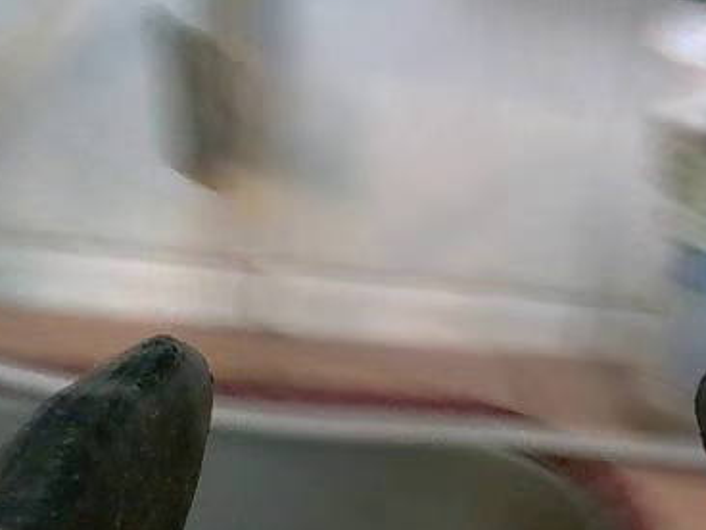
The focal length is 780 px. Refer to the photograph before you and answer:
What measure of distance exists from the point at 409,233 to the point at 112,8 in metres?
0.195

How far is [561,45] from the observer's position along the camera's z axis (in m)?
0.414

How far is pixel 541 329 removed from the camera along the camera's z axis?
462mm

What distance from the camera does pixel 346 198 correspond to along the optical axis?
0.439 m

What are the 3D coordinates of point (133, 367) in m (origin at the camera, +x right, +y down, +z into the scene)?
(-0.025, 0.012, 0.087)

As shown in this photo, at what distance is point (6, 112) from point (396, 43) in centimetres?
20.9

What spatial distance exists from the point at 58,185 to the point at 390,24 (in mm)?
201

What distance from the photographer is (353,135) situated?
0.427 metres

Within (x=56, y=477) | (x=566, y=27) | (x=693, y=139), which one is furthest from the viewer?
(x=566, y=27)

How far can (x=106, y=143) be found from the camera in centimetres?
42.6

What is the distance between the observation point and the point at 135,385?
0.083m

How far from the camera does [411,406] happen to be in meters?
0.389

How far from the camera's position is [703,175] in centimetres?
32.4

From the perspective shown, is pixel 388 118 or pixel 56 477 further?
pixel 388 118

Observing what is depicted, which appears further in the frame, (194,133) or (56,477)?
(194,133)

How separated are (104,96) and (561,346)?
297 millimetres

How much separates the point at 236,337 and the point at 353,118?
0.463ft

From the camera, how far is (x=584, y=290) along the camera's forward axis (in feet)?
1.494

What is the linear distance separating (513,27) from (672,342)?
0.184 meters

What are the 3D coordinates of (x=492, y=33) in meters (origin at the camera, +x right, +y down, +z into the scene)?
(0.074, -0.122, 0.412)

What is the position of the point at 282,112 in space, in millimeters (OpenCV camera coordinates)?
(-37, -82, 423)

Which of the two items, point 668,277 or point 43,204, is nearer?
point 668,277

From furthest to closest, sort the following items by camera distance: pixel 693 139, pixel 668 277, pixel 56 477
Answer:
pixel 668 277
pixel 693 139
pixel 56 477
